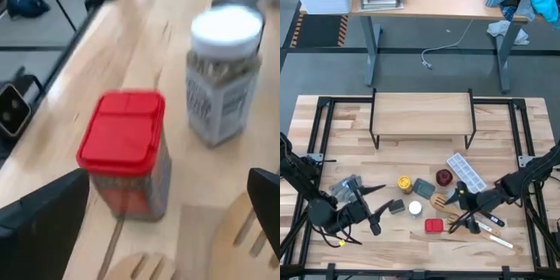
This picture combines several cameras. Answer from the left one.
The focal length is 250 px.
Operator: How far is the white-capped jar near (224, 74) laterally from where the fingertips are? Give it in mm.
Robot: Right 41 mm.
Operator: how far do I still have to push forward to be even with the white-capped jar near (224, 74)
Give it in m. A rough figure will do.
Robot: Around 0.08 m.
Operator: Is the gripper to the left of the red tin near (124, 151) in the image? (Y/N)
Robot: N.
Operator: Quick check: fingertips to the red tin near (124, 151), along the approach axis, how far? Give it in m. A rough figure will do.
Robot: Around 0.04 m.
